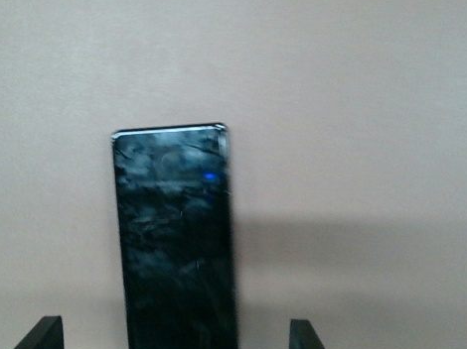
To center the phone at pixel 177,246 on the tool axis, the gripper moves 0.5 cm to the left and 1.7 cm up.
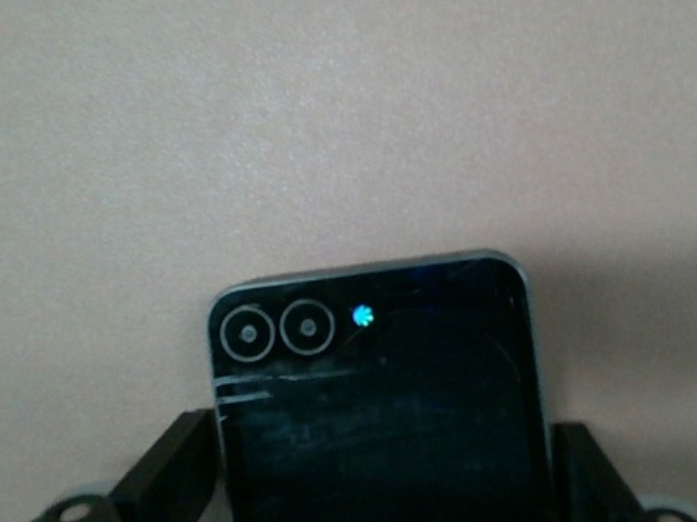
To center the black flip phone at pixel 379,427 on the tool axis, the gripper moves 0.0 cm to the left and 1.7 cm up.
